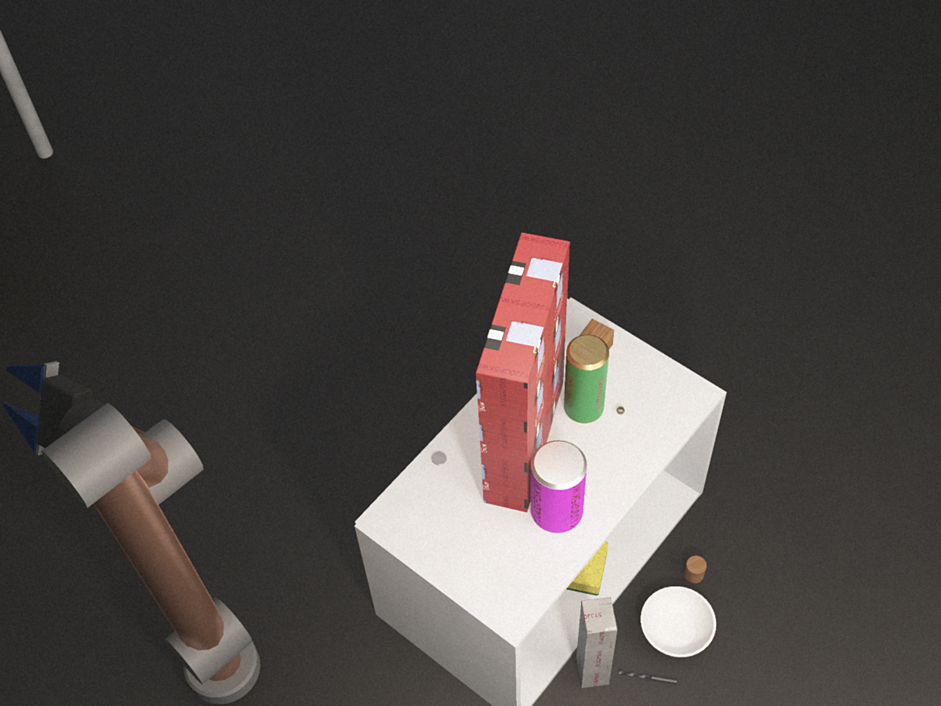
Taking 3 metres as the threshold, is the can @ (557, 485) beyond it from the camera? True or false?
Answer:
false
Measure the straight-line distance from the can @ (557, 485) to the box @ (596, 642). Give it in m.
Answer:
0.26 metres
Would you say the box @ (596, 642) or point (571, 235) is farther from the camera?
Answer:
point (571, 235)
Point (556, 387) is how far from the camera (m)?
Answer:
1.64 metres
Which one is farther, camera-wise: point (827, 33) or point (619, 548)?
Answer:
point (827, 33)
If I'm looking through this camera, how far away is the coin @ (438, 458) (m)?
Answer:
1.65 metres
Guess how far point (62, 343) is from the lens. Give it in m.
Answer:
2.12 metres
